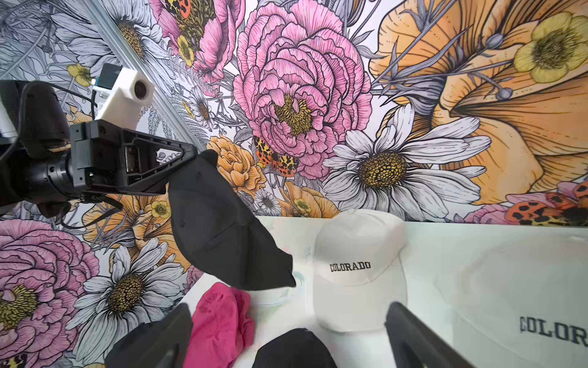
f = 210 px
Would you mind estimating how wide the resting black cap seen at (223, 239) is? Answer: 8.5 cm
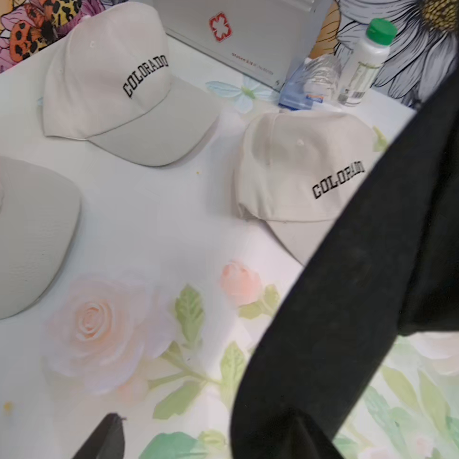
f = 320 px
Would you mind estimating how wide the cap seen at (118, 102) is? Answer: 17.0 cm
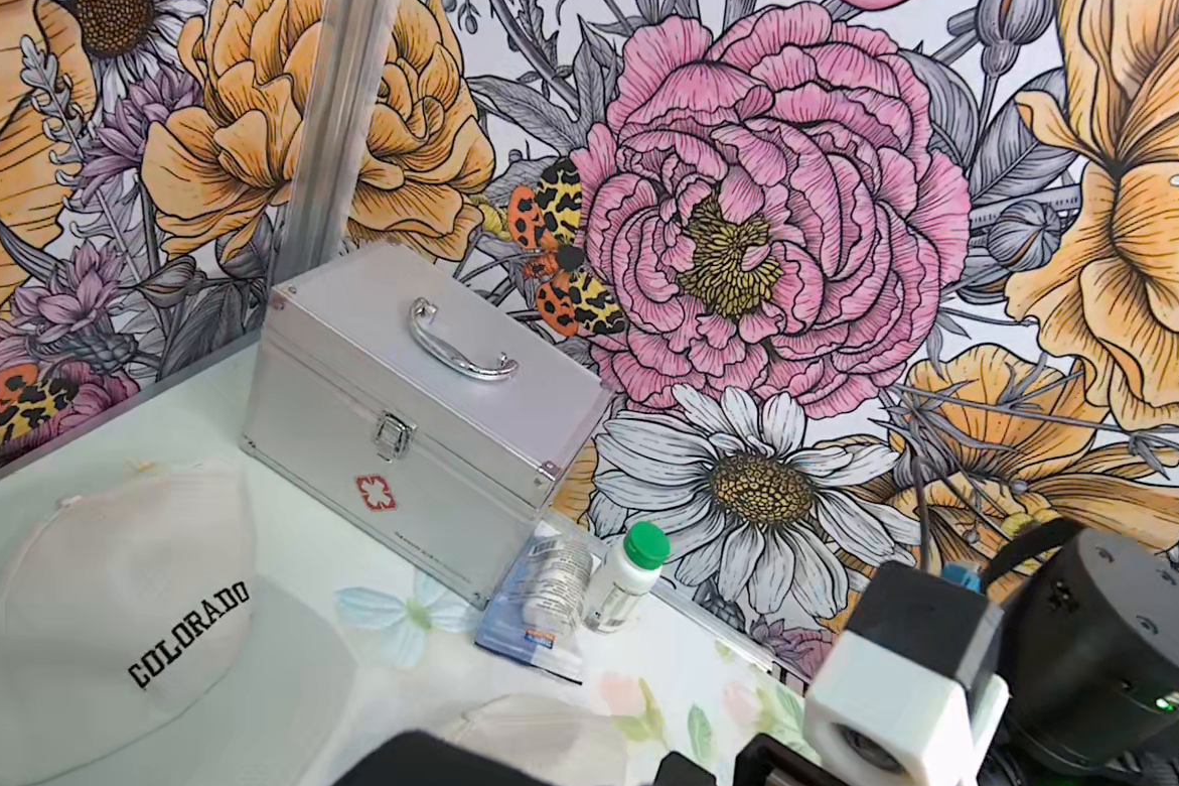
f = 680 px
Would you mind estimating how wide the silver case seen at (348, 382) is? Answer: 25.0 cm
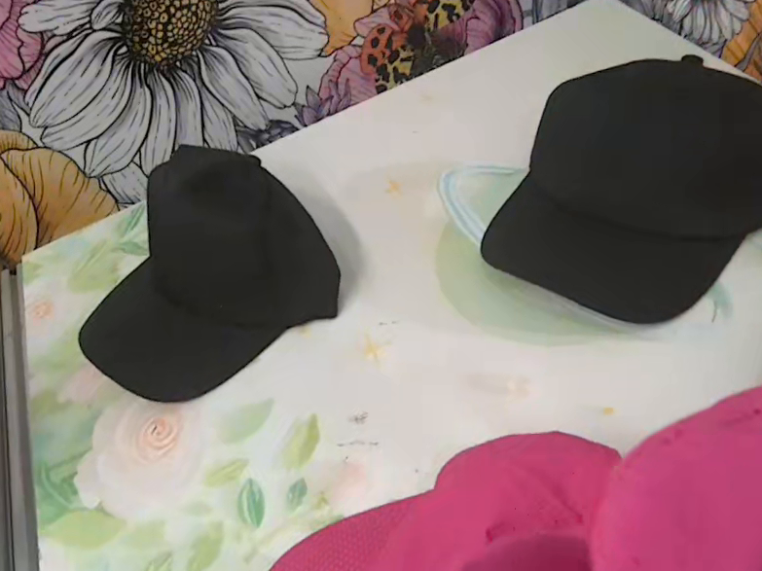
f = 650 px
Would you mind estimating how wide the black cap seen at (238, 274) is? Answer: 15.2 cm
